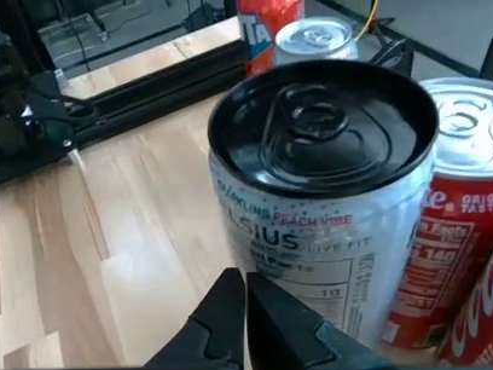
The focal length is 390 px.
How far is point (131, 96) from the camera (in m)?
0.494
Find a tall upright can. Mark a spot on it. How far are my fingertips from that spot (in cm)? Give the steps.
Where the fingertips would meet: at (253, 285), depth ≈ 10.9 cm
Tall upright can: at (326, 195), depth ≈ 8.6 cm
Ahead = object depth - fingertip depth = 8.6 - 10.9 = -2.3 cm
Right of the fingertips ≈ 1.4 cm
Down from the fingertips ≈ -2.4 cm
Distance = √(ahead² + right² + down²) = √((-2.3)² + 1.4² + (-2.4)²) = 3.6 cm
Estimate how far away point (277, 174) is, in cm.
9.3
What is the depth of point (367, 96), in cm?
10.6
